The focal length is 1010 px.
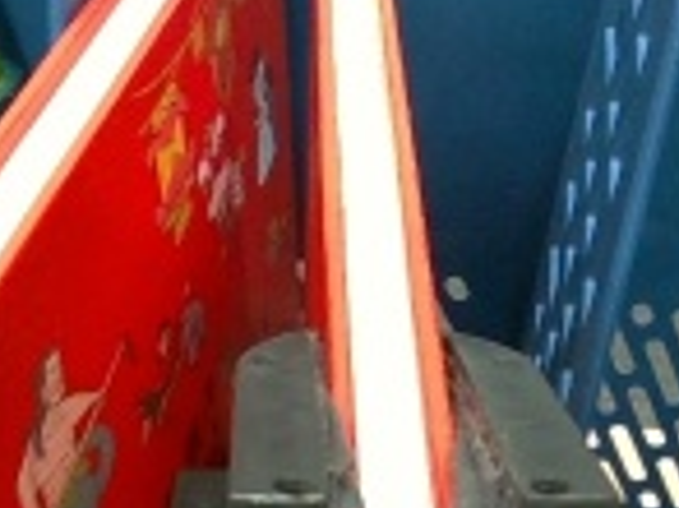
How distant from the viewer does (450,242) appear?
265 mm

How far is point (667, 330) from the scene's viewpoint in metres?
0.273

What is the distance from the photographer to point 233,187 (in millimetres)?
186

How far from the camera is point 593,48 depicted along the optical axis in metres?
0.216

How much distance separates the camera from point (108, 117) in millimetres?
126

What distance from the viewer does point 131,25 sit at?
0.476ft

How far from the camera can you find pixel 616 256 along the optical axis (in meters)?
0.142

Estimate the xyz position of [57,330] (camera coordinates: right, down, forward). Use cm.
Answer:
(-3.3, 0.9, 11.5)

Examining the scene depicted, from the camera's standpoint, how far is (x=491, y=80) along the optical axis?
23.3 centimetres

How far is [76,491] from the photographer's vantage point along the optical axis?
123 mm

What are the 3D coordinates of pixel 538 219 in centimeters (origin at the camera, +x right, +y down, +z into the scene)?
(4.9, -0.8, 25.4)
